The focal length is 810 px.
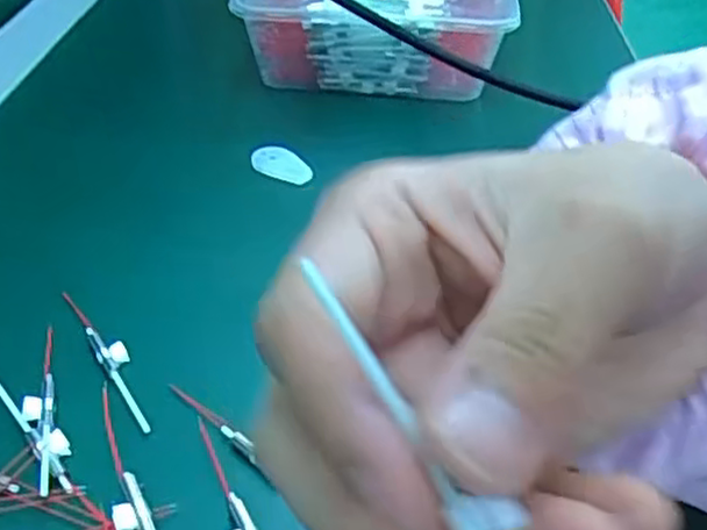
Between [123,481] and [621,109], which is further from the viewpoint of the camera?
[123,481]

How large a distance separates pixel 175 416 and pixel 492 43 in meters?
0.297

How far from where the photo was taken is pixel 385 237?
14.8cm

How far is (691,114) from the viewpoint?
178 millimetres

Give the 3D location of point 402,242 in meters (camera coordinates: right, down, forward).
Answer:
(0.009, -0.004, 0.150)

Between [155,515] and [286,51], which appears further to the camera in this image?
[286,51]

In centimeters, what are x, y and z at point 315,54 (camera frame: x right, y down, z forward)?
(-2.3, -12.7, 48.6)

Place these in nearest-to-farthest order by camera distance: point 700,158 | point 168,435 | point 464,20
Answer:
point 700,158, point 168,435, point 464,20

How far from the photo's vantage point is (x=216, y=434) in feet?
0.922

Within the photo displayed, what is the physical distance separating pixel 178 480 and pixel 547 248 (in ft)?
0.571

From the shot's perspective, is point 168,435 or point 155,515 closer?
point 155,515

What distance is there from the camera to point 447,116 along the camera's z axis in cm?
50.2

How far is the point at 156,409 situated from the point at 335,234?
16.9 centimetres

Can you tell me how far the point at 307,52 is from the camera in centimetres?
48.9

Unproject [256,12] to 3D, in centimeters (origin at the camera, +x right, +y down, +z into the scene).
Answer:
(-5.6, -14.6, 46.3)

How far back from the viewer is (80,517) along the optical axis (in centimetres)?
25.1

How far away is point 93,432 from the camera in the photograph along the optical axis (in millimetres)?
274

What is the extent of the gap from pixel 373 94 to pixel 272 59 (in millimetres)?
67

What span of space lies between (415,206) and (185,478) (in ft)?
0.505

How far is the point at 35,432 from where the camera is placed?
0.897ft

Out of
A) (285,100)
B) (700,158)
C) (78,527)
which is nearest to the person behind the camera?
(700,158)

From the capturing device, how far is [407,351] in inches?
6.22
